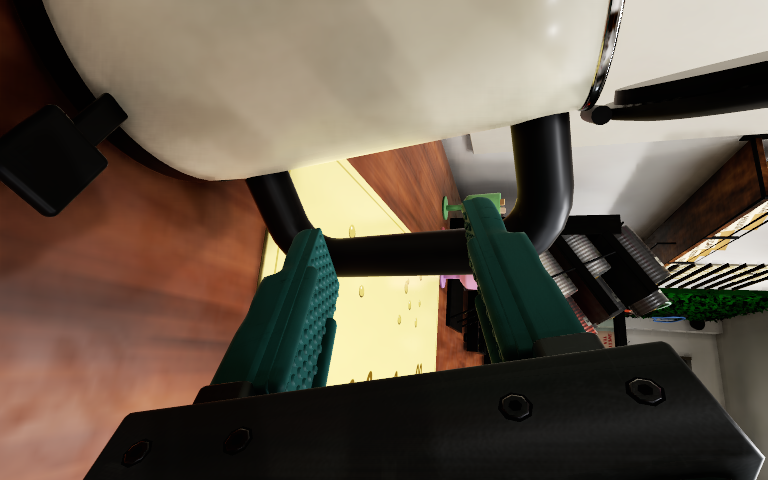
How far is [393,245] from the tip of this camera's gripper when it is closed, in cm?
4.7

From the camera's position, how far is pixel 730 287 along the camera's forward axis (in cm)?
216.3

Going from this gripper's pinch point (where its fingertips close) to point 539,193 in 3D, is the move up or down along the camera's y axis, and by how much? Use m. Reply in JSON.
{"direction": "up", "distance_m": 0.022}

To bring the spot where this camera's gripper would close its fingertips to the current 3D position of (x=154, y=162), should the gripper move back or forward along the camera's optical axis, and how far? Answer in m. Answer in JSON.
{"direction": "forward", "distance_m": 0.025}

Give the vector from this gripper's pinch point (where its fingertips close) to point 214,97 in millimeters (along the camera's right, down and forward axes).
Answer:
(-67, -54, -11)

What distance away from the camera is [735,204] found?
2.968ft

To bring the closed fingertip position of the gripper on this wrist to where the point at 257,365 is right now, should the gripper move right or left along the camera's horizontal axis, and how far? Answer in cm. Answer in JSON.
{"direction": "left", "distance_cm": 3.4}

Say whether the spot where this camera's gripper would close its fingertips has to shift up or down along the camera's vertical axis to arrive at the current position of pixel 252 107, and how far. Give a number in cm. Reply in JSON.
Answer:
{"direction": "up", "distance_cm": 5.1}

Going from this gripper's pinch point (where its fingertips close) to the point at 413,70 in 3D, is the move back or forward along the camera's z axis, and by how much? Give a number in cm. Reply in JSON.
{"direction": "back", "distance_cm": 2.5}

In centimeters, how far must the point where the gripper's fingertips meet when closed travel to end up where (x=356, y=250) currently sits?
5.7

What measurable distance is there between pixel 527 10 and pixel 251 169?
0.436 feet

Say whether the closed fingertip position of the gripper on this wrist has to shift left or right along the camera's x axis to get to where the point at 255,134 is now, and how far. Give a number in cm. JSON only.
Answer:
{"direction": "left", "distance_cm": 5.6}

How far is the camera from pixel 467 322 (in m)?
1.353

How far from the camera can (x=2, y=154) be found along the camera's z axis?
11.5 centimetres

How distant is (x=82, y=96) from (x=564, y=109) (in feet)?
0.605

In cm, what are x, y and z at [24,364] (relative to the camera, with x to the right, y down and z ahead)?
(-12.9, 4.5, 14.1)

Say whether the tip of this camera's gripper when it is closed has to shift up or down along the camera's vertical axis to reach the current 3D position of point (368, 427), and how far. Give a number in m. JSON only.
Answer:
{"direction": "down", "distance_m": 0.026}

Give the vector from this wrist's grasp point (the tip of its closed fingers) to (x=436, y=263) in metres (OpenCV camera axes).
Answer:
(0.021, 0.010, 0.039)

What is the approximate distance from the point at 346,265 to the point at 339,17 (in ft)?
0.397

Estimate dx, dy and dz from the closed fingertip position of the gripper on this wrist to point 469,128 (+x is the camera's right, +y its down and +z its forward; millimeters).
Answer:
(30, -47, 7)
